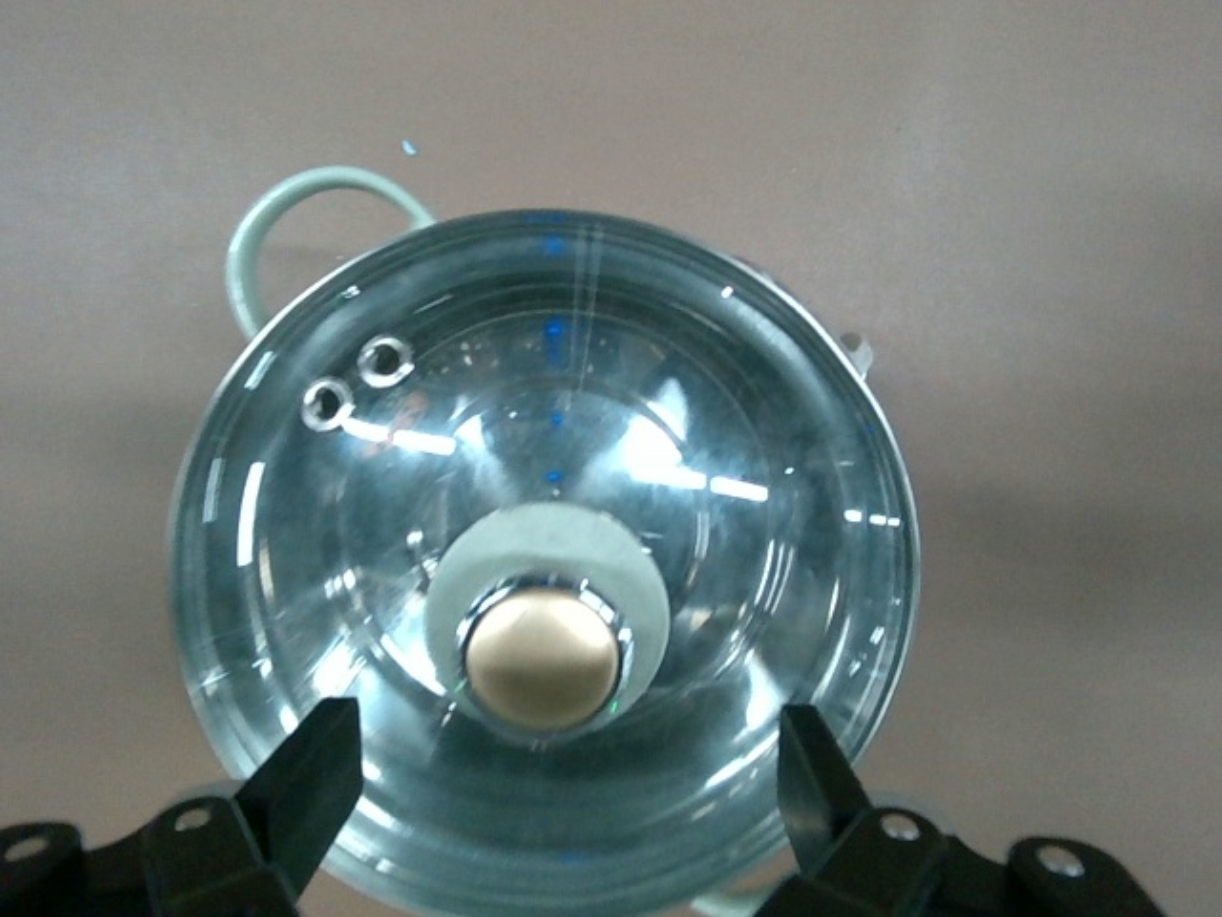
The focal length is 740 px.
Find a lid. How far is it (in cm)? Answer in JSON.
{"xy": [545, 572], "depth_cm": 18.9}
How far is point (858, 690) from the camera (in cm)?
24.8
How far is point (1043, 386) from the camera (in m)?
0.379
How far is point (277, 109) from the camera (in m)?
0.340
